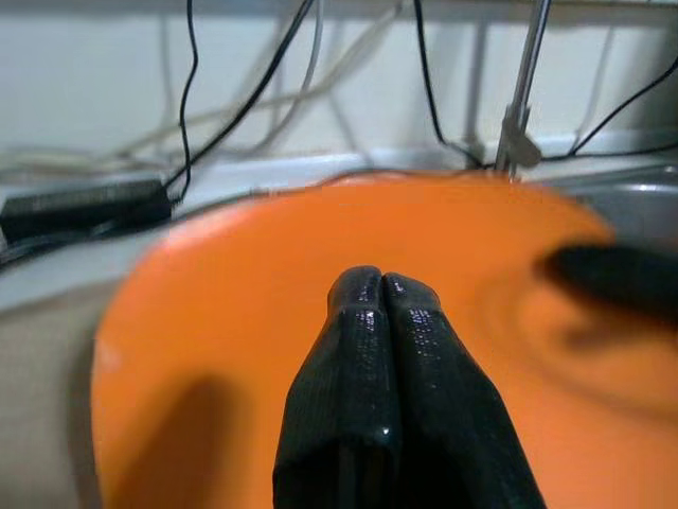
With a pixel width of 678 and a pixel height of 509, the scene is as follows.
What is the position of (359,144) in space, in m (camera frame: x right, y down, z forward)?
(0.019, -0.137, 0.522)

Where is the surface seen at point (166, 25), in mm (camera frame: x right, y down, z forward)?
(-158, -208, 384)

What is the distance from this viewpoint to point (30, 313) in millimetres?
266

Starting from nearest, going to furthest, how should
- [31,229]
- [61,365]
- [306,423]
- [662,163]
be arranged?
1. [306,423]
2. [61,365]
3. [31,229]
4. [662,163]

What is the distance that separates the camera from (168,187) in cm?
41.6

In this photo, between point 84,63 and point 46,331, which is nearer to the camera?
point 46,331

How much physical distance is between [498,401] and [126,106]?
438 millimetres

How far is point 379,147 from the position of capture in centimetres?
53.4

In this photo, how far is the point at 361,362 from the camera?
0.064 metres

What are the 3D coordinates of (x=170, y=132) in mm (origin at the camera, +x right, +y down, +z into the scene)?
(-169, -124, 421)

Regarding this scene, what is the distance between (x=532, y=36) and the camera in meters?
0.472

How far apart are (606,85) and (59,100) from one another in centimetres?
68.4

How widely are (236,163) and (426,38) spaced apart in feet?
0.843

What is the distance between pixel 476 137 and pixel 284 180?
27.0 centimetres

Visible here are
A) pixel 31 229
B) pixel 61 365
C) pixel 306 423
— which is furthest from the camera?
pixel 31 229

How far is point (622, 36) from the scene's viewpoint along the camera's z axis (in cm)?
59.5

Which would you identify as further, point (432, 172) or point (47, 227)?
point (432, 172)

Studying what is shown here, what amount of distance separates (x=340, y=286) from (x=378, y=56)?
17.72 inches

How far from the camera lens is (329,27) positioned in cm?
44.3

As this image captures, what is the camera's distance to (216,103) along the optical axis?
428mm

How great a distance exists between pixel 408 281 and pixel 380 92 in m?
0.454

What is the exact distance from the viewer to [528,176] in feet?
1.855
